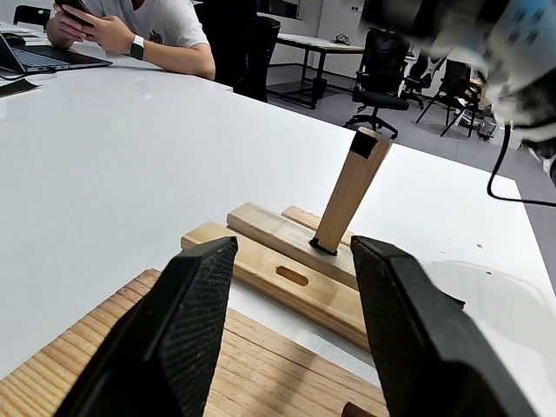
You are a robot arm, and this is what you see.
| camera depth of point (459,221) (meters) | 0.39 |
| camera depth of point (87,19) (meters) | 0.70 |
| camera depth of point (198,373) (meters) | 0.07 |
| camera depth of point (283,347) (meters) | 0.17 |
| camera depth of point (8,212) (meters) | 0.27 |
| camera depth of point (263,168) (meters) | 0.43 |
